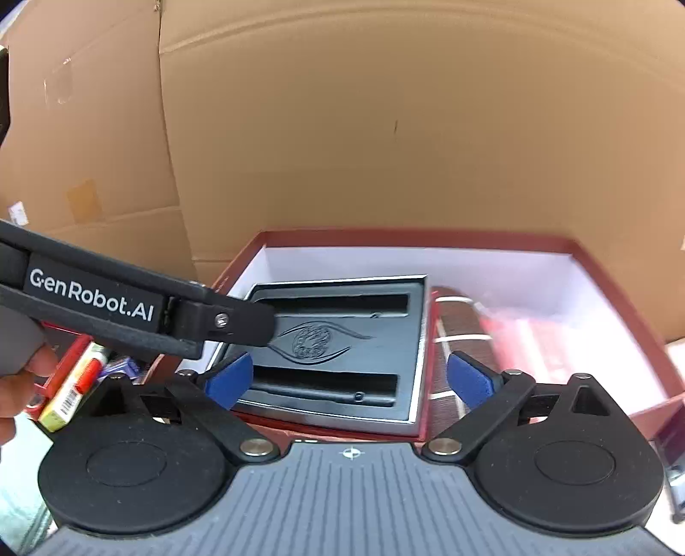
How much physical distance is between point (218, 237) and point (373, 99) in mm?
201

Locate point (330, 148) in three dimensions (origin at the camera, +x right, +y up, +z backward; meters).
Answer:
(-0.017, 0.103, -0.250)

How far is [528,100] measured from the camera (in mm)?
203

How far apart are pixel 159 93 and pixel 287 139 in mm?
152

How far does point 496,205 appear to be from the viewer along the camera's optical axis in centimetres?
25.2

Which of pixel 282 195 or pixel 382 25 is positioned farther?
pixel 282 195

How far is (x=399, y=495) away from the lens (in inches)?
1.69

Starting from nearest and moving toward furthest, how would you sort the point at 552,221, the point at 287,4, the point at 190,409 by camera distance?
1. the point at 190,409
2. the point at 287,4
3. the point at 552,221

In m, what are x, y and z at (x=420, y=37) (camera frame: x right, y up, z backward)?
(0.053, 0.182, -0.194)

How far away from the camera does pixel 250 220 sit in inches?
11.51

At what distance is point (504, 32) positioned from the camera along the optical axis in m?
0.178

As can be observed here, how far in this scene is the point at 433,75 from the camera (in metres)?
0.209

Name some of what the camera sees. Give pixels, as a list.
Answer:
- red packet (556, 342)
- tray (342, 337)
- yellow pack (72, 393)
- ball (463, 342)

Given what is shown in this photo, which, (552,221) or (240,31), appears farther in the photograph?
(552,221)

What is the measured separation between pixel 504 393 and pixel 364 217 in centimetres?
21.7

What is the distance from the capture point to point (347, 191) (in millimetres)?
265

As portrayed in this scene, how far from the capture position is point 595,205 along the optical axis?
233 millimetres

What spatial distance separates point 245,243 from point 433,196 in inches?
7.24
